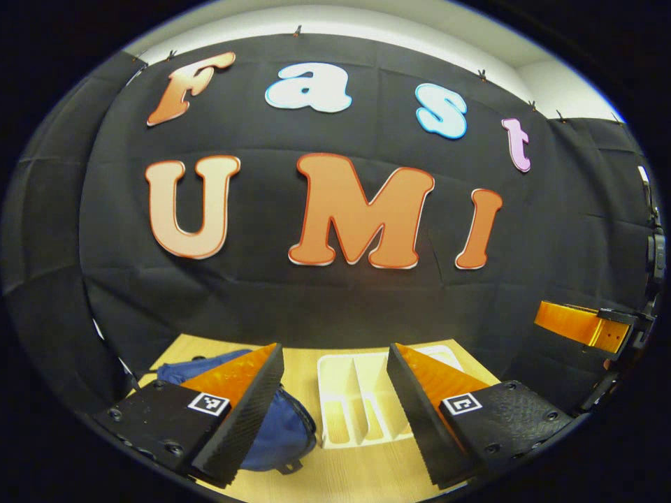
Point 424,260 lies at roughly 57 centimeters from the camera.
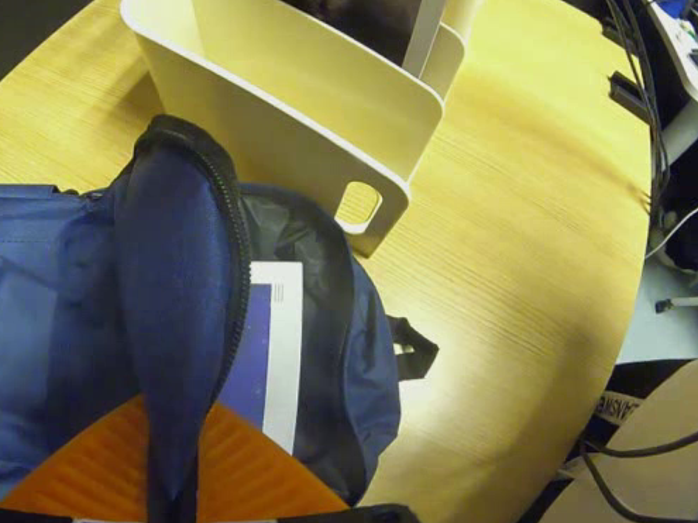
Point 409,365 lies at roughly 40 centimeters from the camera.
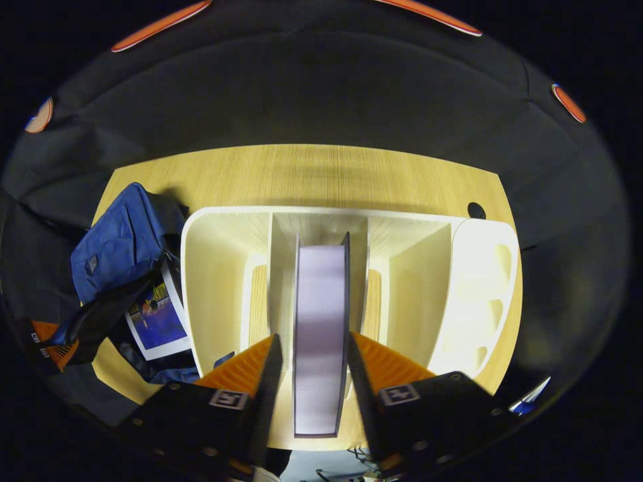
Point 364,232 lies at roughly 17 centimeters from the camera.
